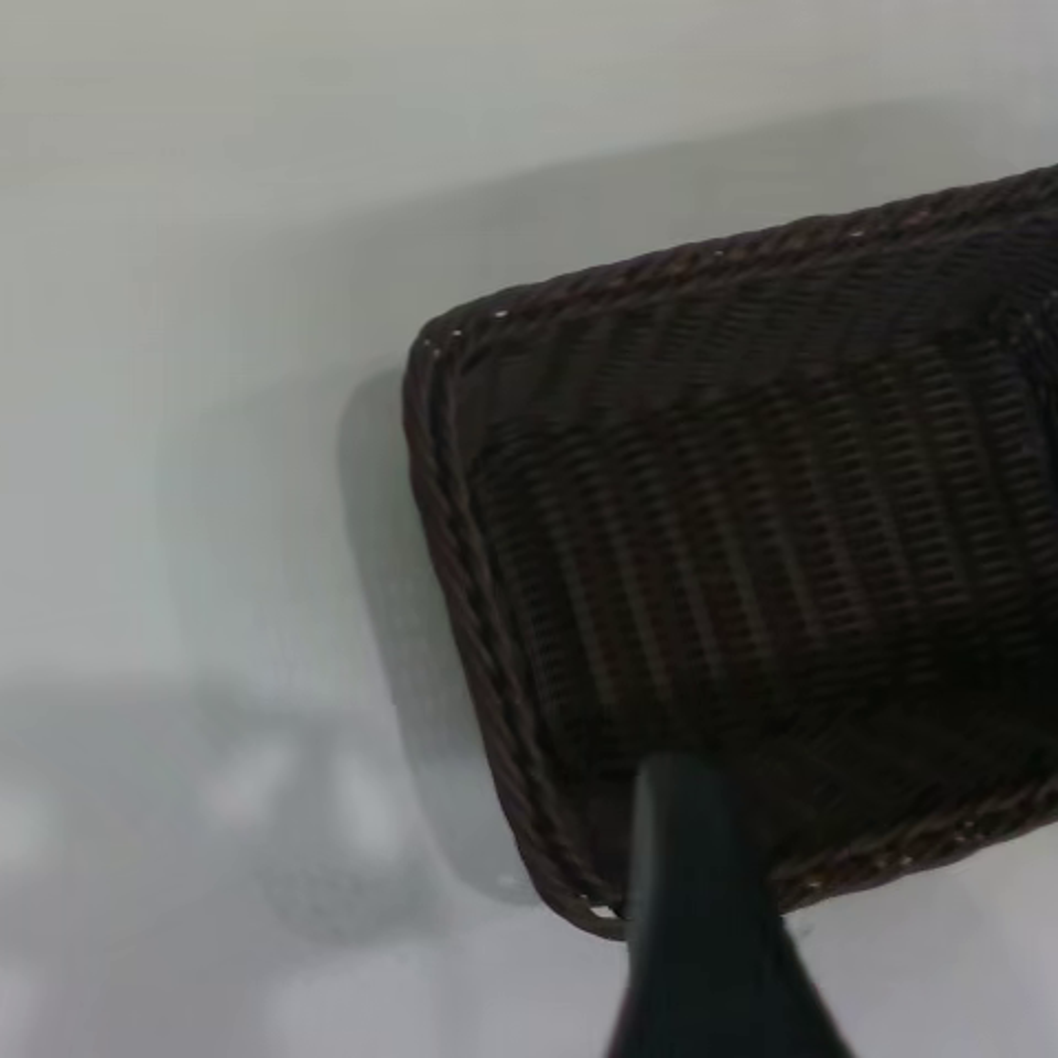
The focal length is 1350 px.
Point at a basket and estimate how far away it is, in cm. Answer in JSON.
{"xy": [750, 549], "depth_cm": 50.7}
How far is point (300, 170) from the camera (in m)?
0.515
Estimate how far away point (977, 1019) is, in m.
0.507
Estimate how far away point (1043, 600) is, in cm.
52.3
